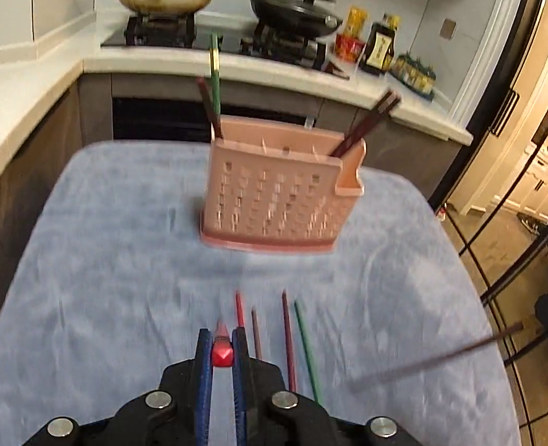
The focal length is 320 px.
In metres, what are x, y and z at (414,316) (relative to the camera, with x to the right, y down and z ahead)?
(0.198, 0.122, 0.402)

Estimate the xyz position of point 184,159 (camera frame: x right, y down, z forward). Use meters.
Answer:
(-0.147, -0.108, 0.515)

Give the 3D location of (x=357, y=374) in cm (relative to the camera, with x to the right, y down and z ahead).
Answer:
(9.9, 16.4, 32.2)

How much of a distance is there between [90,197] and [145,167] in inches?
4.22

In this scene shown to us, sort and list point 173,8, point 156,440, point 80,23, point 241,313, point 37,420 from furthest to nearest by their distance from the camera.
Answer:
point 80,23
point 173,8
point 241,313
point 37,420
point 156,440

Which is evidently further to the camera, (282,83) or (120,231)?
(282,83)

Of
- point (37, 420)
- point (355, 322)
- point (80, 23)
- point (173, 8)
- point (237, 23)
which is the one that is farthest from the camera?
point (237, 23)

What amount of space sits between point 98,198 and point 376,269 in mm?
410

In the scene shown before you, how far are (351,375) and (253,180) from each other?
0.781ft

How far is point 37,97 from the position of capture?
454mm

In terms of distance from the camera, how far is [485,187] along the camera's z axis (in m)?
2.201

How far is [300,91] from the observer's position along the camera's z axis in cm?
85.8

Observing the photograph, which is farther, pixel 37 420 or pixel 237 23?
pixel 237 23

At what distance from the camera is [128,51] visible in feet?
2.329

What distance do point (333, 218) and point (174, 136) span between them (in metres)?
0.662

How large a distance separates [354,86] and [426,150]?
1.267 ft

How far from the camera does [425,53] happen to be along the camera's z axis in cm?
126.2

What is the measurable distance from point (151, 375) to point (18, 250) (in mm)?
410

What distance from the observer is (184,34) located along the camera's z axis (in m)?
0.885

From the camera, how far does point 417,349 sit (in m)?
0.364

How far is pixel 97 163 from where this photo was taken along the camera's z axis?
46.0 cm

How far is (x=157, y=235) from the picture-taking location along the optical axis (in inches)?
15.21
